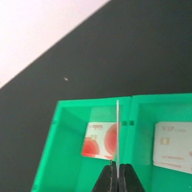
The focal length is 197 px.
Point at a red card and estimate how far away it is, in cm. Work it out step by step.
Pixel: (99, 140)
Edge pixels: (98, 158), (102, 122)
Size in the image = √((102 − 98)² + (158 − 122)²) = 36 px
True size ≈ 5.7 cm
Distance = focal length × true size ÷ size in the image = 197 × 5.7 ÷ 36 = 31.2 cm
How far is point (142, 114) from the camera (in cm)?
23.8
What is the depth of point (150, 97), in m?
0.23
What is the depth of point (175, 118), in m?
0.26
